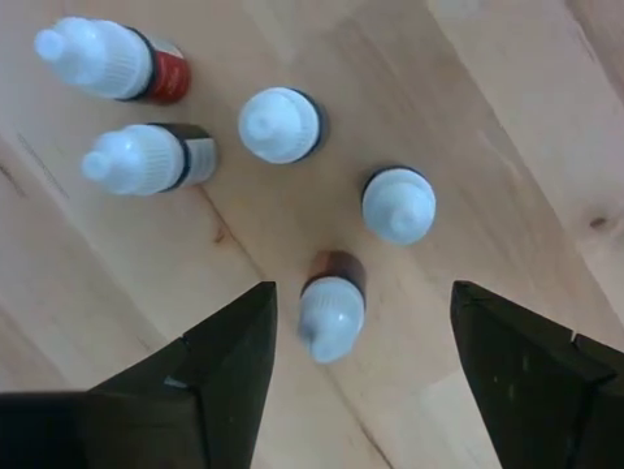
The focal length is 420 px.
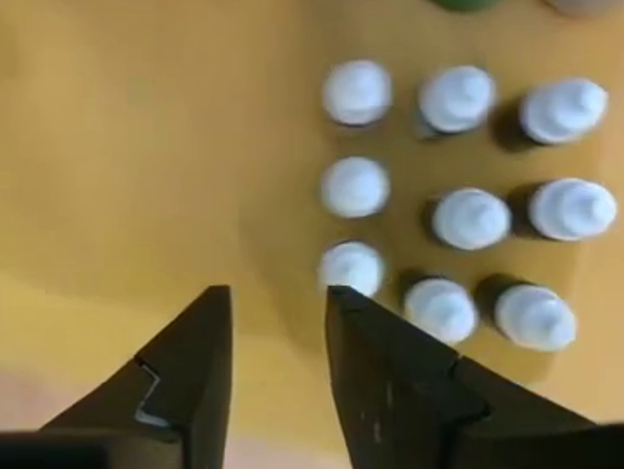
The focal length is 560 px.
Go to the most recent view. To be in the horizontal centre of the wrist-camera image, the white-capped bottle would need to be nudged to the left.
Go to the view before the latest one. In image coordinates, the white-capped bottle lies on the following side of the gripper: left.
